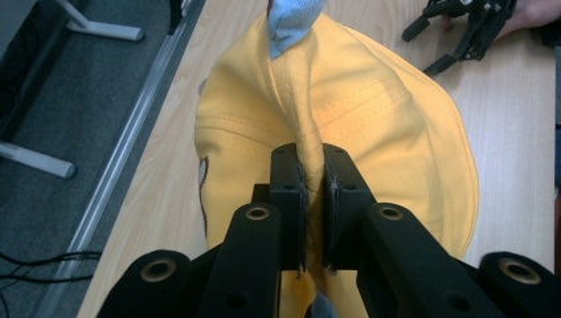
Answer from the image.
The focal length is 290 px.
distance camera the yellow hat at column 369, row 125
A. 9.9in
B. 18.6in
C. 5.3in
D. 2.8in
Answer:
C
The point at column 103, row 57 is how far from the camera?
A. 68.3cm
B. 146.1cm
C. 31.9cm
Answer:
B
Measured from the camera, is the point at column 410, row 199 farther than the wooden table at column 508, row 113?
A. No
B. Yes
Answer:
A
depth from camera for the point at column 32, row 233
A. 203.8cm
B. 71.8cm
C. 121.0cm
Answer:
C
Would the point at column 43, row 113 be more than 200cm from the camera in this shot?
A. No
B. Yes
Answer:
A
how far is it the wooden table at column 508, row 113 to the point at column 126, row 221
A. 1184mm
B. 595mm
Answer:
B
